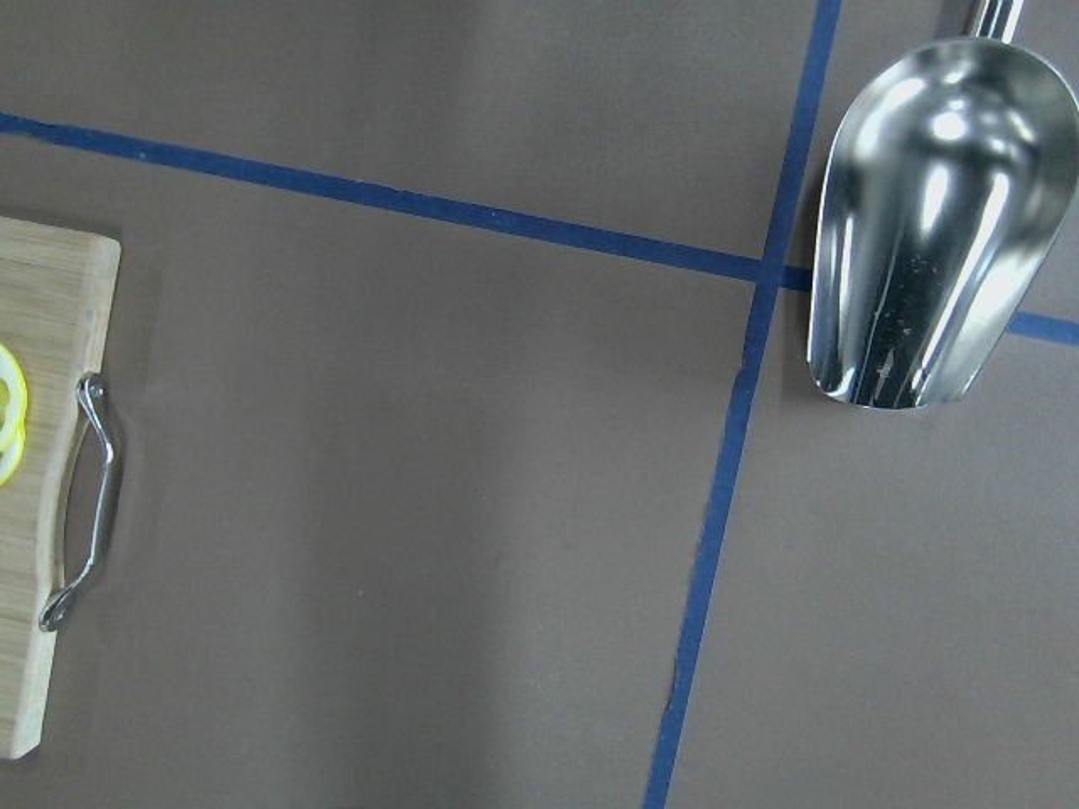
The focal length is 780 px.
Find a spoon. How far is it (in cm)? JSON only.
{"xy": [953, 160], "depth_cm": 30.9}
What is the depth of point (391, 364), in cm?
35.1
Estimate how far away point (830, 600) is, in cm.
34.8
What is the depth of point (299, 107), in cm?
34.8
